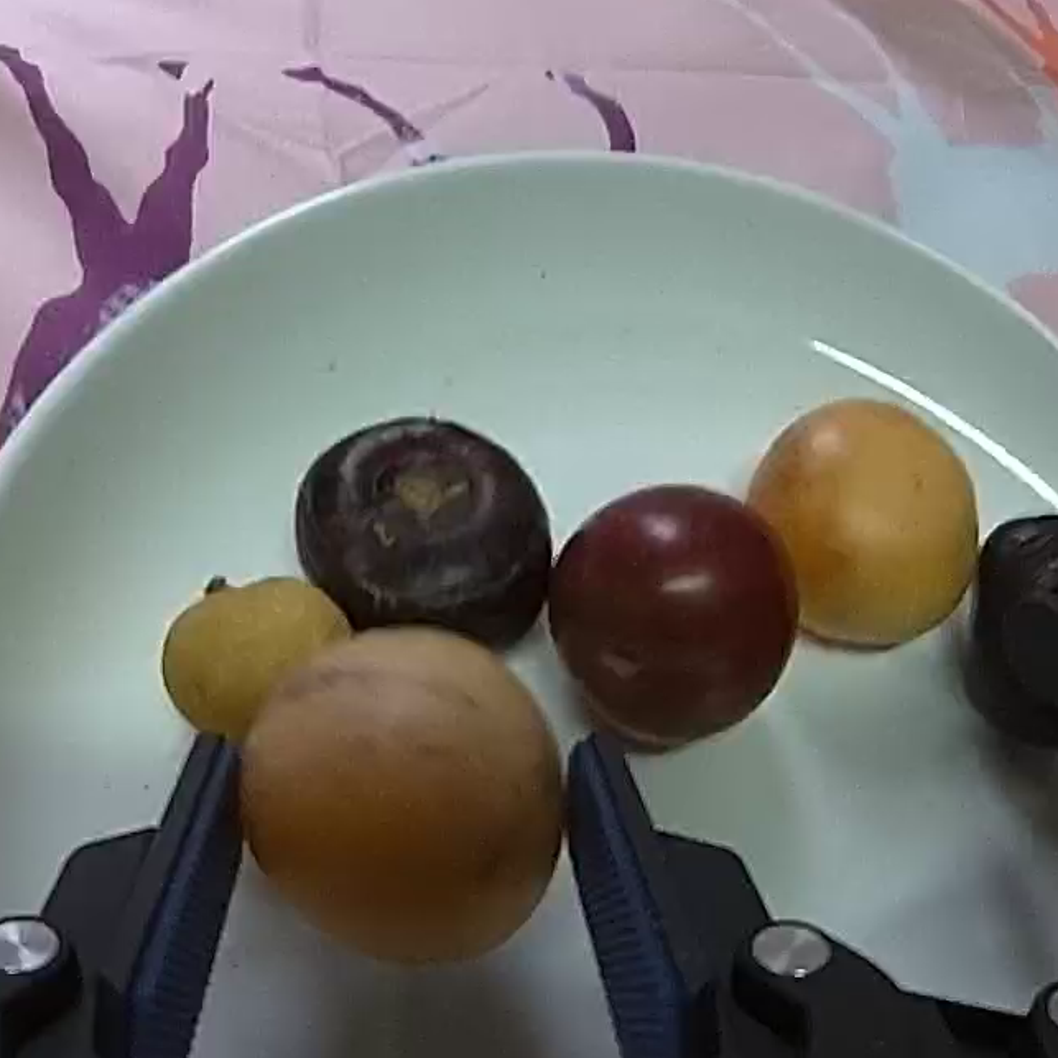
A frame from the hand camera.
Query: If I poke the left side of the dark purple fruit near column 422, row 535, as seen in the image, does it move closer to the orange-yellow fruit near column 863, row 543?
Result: yes
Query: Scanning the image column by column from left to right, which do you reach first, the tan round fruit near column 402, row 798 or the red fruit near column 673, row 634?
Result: the tan round fruit
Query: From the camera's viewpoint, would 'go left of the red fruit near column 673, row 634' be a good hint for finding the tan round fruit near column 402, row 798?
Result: yes
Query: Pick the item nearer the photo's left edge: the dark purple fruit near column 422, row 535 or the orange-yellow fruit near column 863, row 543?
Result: the dark purple fruit
